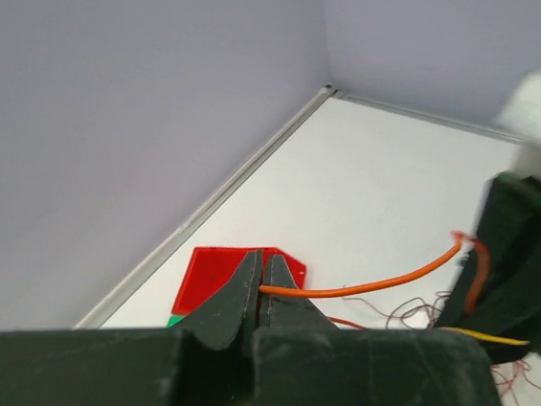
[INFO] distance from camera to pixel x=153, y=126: 64.2 centimeters
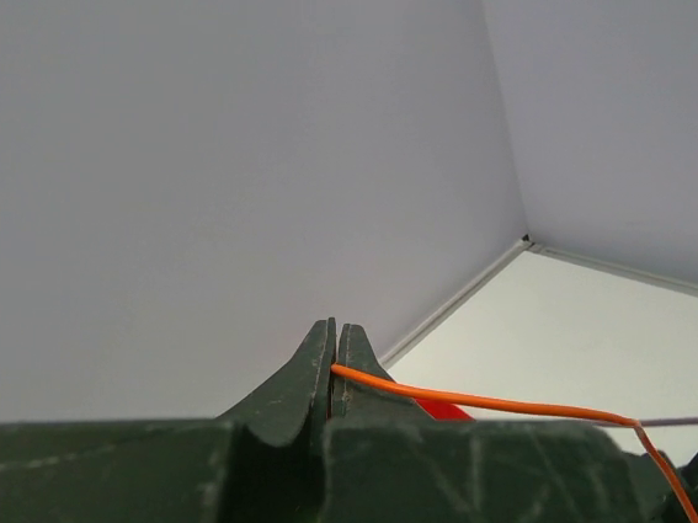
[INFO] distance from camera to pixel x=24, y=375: 63.7 centimeters
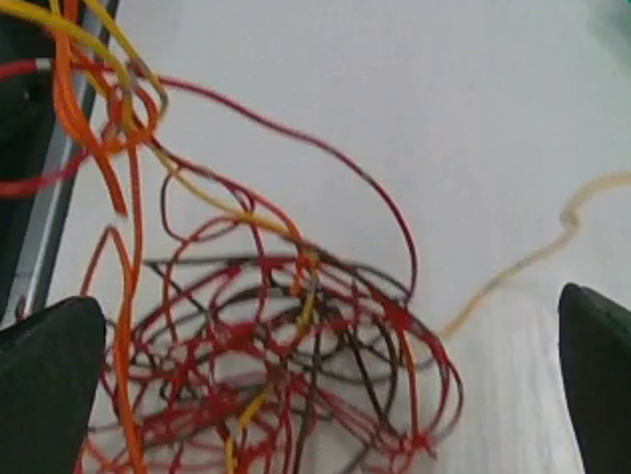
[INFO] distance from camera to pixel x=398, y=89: 32.1 centimeters
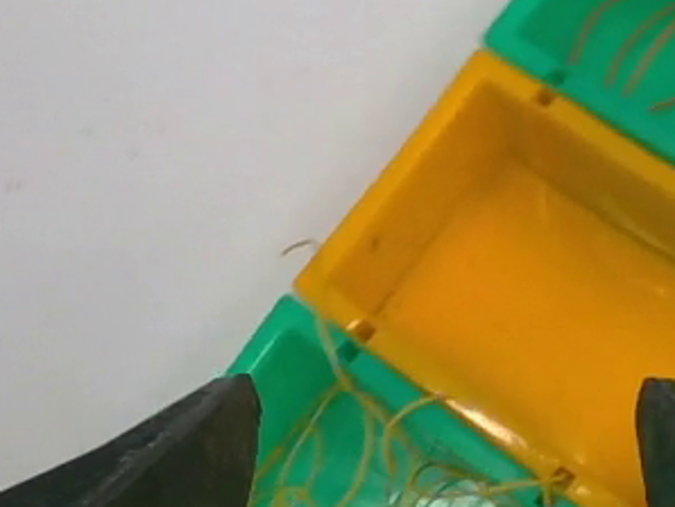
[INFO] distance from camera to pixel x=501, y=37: 34.2 centimeters
